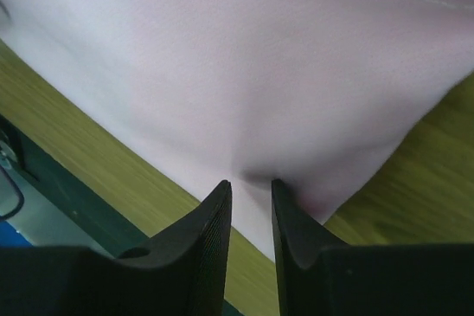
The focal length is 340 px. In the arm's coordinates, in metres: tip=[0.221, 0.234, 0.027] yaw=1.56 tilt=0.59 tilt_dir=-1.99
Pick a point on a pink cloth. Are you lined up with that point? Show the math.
Pink cloth: pixel (269, 44)
Where the gripper would land: (255, 182)
Error right in the picture ~ 0.008 m
Error up in the picture ~ 0.065 m
Picture right, in the arm's axes = (cos(yaw), sin(yaw)) = (cos(1.56), sin(1.56)) = (0.011, 1.000)
Picture up, in the arm's axes = (-sin(yaw), cos(yaw)) = (-1.000, 0.011)
Move = error right * picture right + error up * picture up = 0.008 * (0.011, 1.000) + 0.065 * (-1.000, 0.011) = (-0.065, 0.009) m
Target = tip + move = (0.221, 0.234) + (-0.065, 0.009) = (0.156, 0.243) m
Distance to move = sqrt((-0.065)**2 + 0.009**2) = 0.066 m
Lined up (within 0.02 m)? 0.066 >= 0.02, so no
